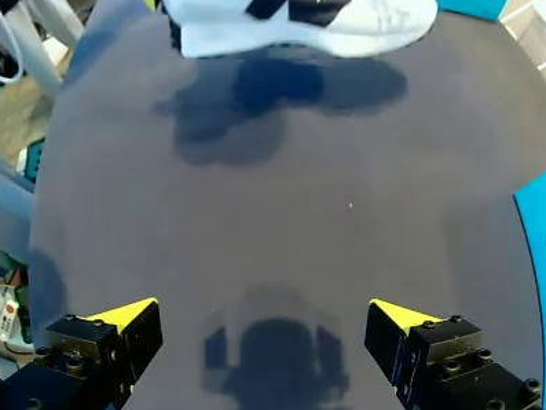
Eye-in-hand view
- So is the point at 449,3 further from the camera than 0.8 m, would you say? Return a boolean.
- false
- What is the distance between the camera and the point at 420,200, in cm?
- Close to 29.3 cm.
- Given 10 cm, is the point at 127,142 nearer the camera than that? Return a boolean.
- false
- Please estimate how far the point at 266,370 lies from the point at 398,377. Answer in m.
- Around 0.193 m.
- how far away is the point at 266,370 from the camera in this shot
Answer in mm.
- It's about 239 mm away.
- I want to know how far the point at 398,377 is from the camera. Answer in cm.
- Roughly 7.9 cm from the viewpoint.
